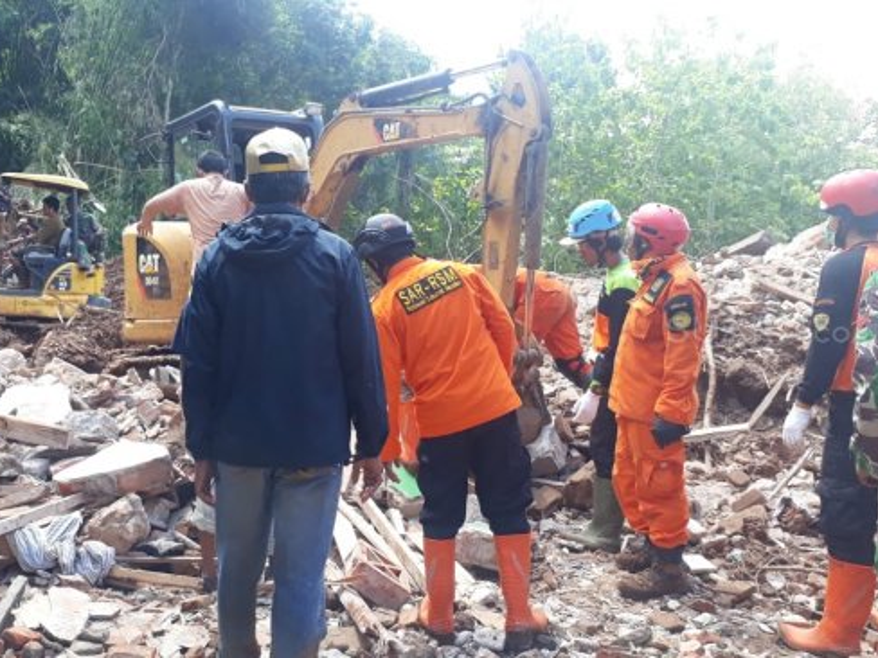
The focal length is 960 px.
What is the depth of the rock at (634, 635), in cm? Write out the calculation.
Edge pixels: (619, 636), (653, 636)
Physical size ~ 15.1 cm
Size in the image = 653 - 619 = 34 px
Depth = focal length * physical size / size in the image = 960 * 15.1 / 34 = 426.4 cm
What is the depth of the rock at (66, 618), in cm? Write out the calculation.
Edge pixels: (66, 586), (66, 643)
Physical size ~ 25.1 cm
Size in the image = 643 - 586 = 57 px
Depth = focal length * physical size / size in the image = 960 * 25.1 / 57 = 422.7 cm
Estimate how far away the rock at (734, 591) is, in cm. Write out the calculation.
Edge pixels: (713, 590), (756, 590)
Physical size ~ 21.7 cm
Size in the image = 756 - 713 = 43 px
Depth = focal length * physical size / size in the image = 960 * 21.7 / 43 = 484.5 cm
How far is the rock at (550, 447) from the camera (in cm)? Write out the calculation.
Edge pixels: (548, 423), (548, 477)
Physical size ~ 36.0 cm
Size in the image = 477 - 423 = 54 px
Depth = focal length * physical size / size in the image = 960 * 36.0 / 54 = 640.0 cm
